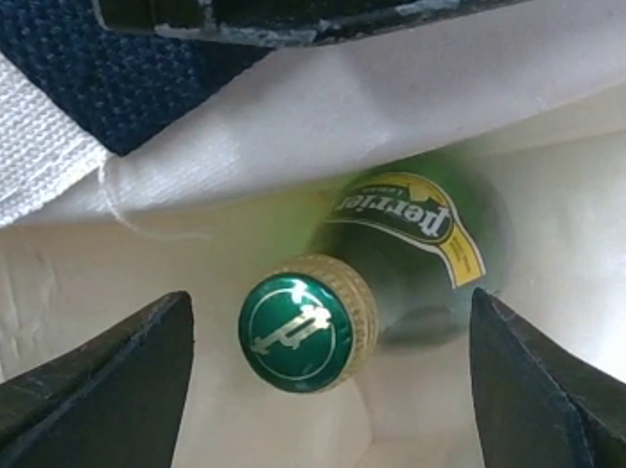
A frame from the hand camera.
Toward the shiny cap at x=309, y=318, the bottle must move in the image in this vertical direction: down.
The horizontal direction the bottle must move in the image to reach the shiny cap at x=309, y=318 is left.
